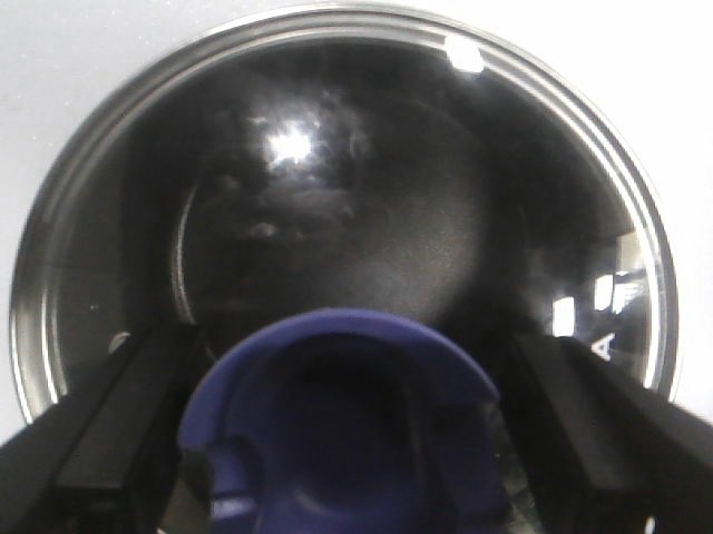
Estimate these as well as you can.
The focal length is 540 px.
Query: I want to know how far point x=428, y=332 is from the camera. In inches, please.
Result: 3.7
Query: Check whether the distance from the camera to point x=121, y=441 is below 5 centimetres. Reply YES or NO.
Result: NO
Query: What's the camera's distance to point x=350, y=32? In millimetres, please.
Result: 150
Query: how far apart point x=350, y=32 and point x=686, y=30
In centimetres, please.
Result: 14.5
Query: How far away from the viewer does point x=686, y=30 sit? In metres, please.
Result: 0.213
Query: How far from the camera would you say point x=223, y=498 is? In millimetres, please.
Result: 88
